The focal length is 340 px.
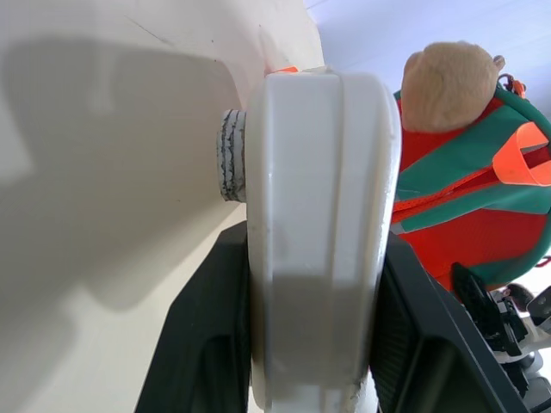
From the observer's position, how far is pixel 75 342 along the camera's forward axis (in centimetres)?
9.9

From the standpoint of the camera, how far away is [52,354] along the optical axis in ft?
0.306

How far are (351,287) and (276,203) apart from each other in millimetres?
22

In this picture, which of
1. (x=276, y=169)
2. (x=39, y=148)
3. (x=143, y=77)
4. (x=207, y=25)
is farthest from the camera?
(x=207, y=25)

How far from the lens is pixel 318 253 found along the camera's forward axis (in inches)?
2.50

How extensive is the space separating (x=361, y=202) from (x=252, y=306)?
3.0 centimetres

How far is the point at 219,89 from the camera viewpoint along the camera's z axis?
0.204 metres

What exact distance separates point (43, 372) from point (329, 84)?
103 mm

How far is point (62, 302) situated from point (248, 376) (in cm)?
6.4

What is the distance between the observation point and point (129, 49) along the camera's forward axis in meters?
0.142

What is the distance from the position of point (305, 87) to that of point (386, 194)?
2.5cm

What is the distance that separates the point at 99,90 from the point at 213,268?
94mm

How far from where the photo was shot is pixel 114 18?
138 millimetres

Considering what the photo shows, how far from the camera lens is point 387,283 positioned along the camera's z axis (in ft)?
0.211

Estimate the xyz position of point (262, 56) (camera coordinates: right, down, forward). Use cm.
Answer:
(-1.1, -12.5, 27.9)

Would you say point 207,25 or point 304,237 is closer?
point 304,237

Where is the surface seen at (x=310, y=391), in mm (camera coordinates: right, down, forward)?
(8, 41, 75)

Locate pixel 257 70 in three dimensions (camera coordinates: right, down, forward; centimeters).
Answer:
(-1.4, -10.7, 26.4)

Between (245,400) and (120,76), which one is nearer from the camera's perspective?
(245,400)

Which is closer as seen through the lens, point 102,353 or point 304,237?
point 304,237

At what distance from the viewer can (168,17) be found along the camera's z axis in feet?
0.565

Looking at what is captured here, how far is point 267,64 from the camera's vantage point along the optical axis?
11.34 inches

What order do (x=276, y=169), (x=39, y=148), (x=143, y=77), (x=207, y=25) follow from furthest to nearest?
(x=207, y=25)
(x=143, y=77)
(x=39, y=148)
(x=276, y=169)
